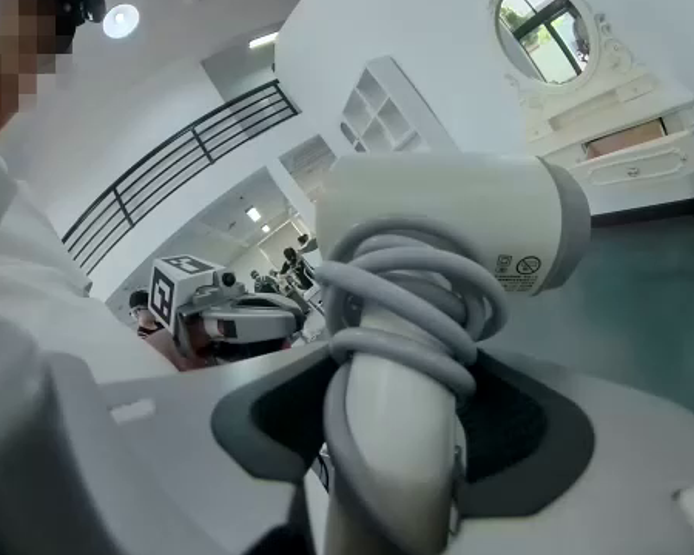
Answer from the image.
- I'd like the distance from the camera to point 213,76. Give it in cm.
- ~300.6 cm
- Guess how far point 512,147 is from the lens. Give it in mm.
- ~1131 mm
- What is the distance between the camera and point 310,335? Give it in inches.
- ~143.7 in
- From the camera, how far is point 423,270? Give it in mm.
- ~90 mm
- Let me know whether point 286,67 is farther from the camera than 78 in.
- Yes
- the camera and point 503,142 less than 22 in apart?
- No
